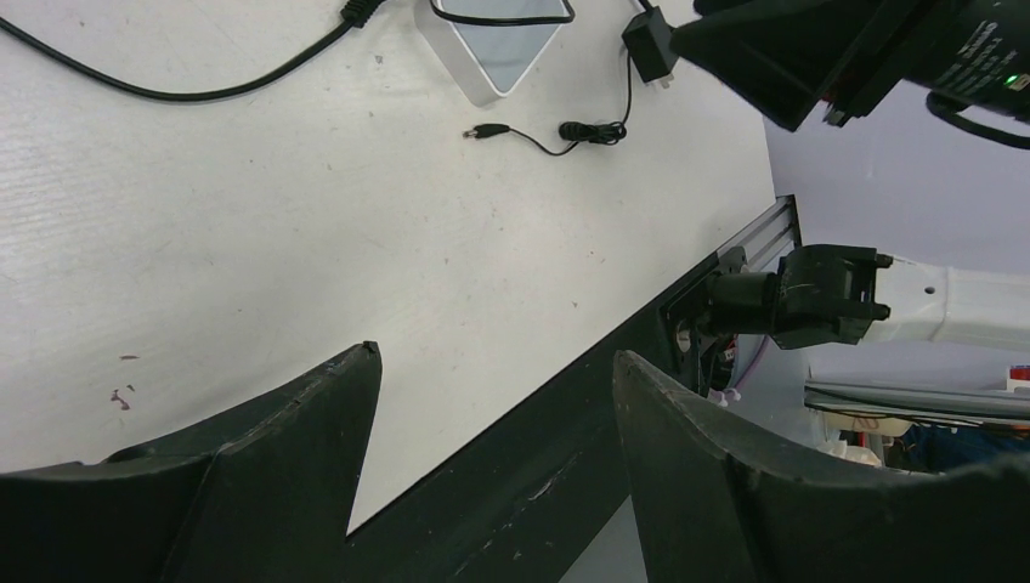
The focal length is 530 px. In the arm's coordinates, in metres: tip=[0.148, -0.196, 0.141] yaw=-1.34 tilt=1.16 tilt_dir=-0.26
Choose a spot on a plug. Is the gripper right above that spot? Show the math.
Plug: pixel (649, 30)
Going straight down, the gripper lands at: (290, 344)
Offset right in the picture ~ 0.277 m
Offset up in the picture ~ 0.254 m
Picture right, in the arm's axes = (cos(yaw), sin(yaw)) = (cos(-1.34), sin(-1.34)) = (0.229, -0.973)
Picture up, in the arm's axes = (-sin(yaw), cos(yaw)) = (0.973, 0.229)
Move = offset right * picture right + offset up * picture up = 0.277 * (0.229, -0.973) + 0.254 * (0.973, 0.229) = (0.311, -0.211) m
New position = tip + move = (0.148, -0.196) + (0.311, -0.211) = (0.459, -0.407) m
Distance to move = sqrt(0.311**2 + (-0.211)**2) = 0.376 m
Lined up (within 0.02 m)? 0.376 >= 0.02, so no
